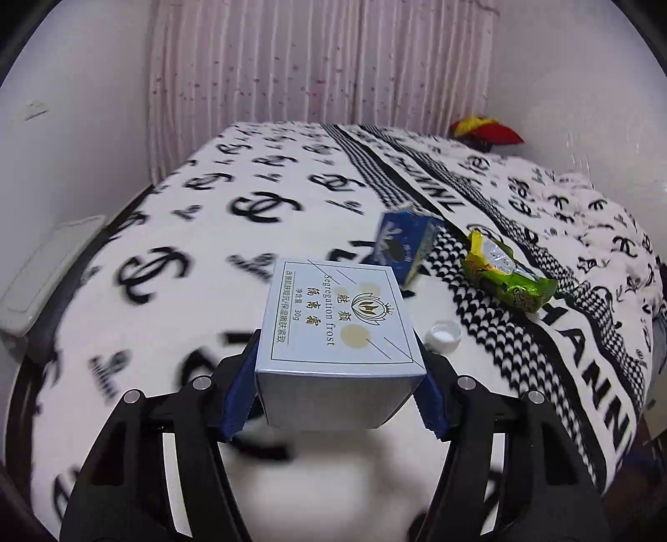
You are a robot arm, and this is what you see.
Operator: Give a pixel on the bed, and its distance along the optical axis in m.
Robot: (166,208), 0.4 metres
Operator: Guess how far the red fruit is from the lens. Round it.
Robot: There isn't a red fruit in this view.
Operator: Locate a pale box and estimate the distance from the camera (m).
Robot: (340,329), 0.1 metres
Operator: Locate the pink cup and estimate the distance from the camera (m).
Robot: I'd need a view that shows the pink cup, and this one doesn't.
